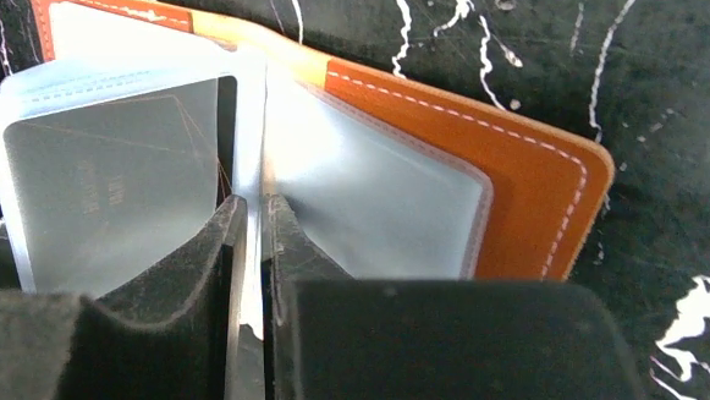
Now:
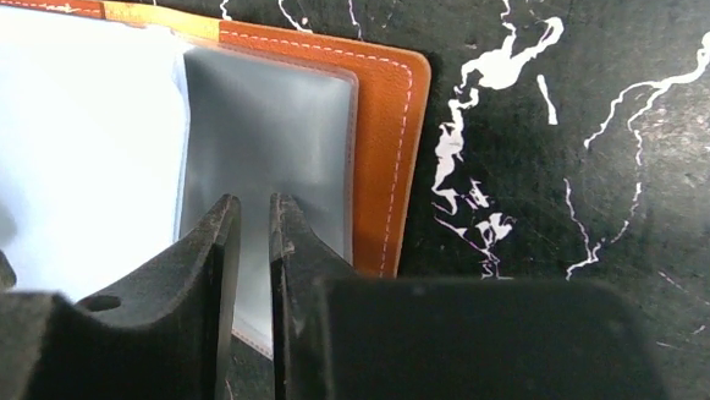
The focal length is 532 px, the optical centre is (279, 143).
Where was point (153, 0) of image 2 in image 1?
[299, 34]
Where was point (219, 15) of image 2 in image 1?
[387, 69]
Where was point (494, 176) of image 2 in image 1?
out of view
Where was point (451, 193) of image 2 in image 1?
[686, 358]
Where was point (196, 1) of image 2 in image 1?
[358, 48]
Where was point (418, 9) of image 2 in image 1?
[708, 129]
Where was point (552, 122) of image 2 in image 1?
out of view
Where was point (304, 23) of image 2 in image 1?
[514, 108]
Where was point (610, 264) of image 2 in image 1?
out of view
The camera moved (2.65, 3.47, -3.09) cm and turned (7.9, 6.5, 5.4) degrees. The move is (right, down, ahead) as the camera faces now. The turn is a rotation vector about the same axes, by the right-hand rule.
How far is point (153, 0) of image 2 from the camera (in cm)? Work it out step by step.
Same point in image 1: (299, 34)
Lens distortion: small
Corrected for the turn = (299, 34) rotated by (-7.9, -6.5, -5.4) degrees = (232, 110)
Disparity in y = 110 - 0 = 110 px
Pixels from centre = 110 - 143 = -33 px
Depth = (focal length · move down - pixels from centre · move ahead) / disparity = (532 · 3.47 - (-33) · (-3.09)) / 110 = (1846.04 - 101.97) / 110 = 1744.07 / 110 = 15.9 cm
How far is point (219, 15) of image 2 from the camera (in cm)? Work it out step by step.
Same point in image 1: (387, 69)
Lens distortion: small
Corrected for the turn = (387, 69) rotated by (-7.9, -6.5, -5.4) degrees = (321, 137)
Disparity in y = 137 - 15 = 122 px
Pixels from centre = 137 - 143 = -6 px
Depth = (focal length · move down - pixels from centre · move ahead) / disparity = (532 · 3.47 - (-6) · (-3.09)) / 122 = (1846.04 - 18.54) / 122 = 1827.5 / 122 = 15.0 cm
